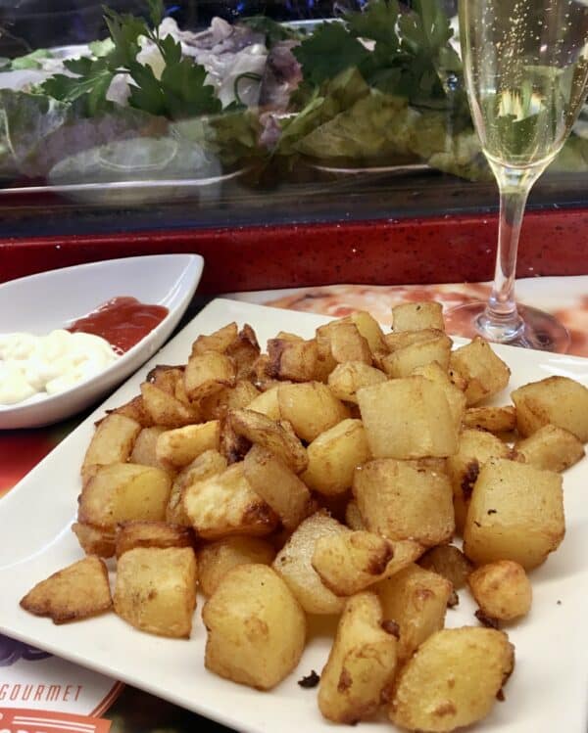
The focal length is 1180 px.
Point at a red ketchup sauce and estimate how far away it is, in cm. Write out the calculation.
Pixel: (121, 322)
Endpoints: (67, 329), (167, 314)
Size in the image = √((167 − 67)² + (329 − 314)²) = 101 px
Real size ≈ 4.5 cm
Depth = focal length × real size / size in the image = 1180 × 4.5 / 101 = 52.6 cm
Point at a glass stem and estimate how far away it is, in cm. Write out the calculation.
Pixel: (508, 251)
Endpoints: (500, 340), (515, 169)
Size in the image = √((515 − 500)² + (340 − 169)²) = 172 px
Real size ≈ 7.3 cm
Depth = focal length × real size / size in the image = 1180 × 7.3 / 172 = 50.1 cm
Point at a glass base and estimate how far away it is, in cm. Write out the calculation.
Pixel: (512, 335)
Endpoints: (444, 316), (568, 337)
Size in the image = √((568 − 444)² + (337 − 316)²) = 126 px
Real size ≈ 5.6 cm
Depth = focal length × real size / size in the image = 1180 × 5.6 / 126 = 52.4 cm
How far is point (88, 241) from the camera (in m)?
0.56
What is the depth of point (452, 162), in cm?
55.8
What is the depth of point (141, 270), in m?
0.54
